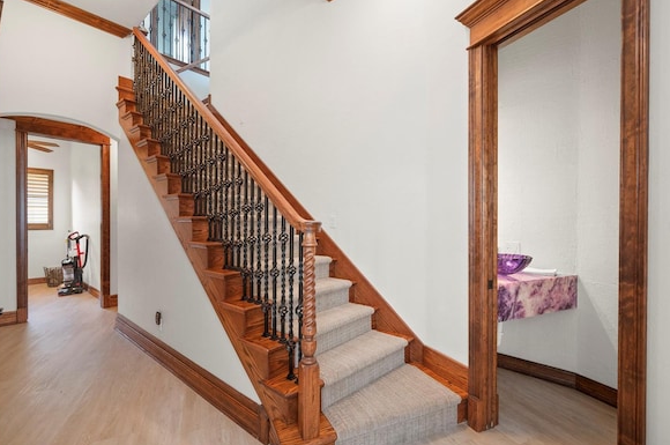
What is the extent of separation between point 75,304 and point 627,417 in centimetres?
633

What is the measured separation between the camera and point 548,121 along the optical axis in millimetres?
2710

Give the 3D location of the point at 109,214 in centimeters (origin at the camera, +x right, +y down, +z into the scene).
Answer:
(-324, -11, 508)

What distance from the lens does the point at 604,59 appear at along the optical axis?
2.37 meters

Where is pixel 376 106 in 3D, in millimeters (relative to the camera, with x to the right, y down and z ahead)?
(315, -880, 2668)

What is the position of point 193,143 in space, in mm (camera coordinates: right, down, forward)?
(-1132, -629, 2827)

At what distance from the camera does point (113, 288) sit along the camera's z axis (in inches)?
200

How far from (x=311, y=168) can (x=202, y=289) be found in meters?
1.46

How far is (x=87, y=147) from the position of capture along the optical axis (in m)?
6.44

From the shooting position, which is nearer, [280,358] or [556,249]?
[280,358]

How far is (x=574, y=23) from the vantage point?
256 centimetres

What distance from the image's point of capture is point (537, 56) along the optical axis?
2.78 meters

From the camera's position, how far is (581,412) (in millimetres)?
2195

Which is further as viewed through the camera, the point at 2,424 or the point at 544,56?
the point at 544,56

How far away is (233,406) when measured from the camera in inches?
84.1

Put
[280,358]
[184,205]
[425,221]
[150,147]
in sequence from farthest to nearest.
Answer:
[150,147], [184,205], [425,221], [280,358]

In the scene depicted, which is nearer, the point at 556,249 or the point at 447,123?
the point at 447,123

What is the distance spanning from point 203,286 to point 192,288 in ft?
0.68

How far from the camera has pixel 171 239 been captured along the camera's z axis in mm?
2870

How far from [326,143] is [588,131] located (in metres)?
2.00

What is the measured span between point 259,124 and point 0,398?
307cm

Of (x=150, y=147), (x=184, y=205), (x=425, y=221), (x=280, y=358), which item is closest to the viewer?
(x=280, y=358)

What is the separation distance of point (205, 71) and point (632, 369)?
21.7 feet
